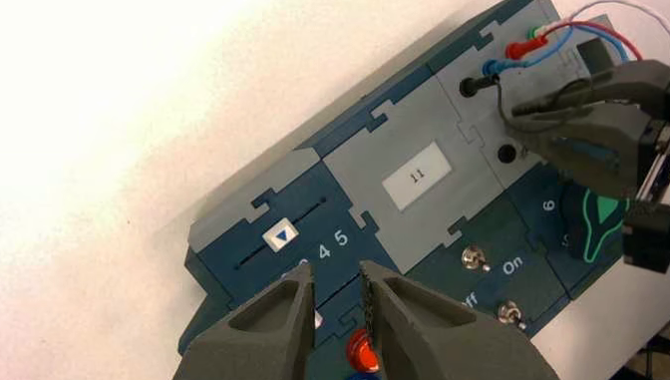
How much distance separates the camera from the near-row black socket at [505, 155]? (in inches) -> 12.8 in
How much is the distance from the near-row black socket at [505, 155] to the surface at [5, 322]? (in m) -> 0.398 m
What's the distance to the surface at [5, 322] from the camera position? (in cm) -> 31.0 cm
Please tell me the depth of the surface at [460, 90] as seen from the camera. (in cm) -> 31.3 cm
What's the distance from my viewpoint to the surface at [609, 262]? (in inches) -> 14.1 in
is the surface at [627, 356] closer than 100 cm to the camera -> yes
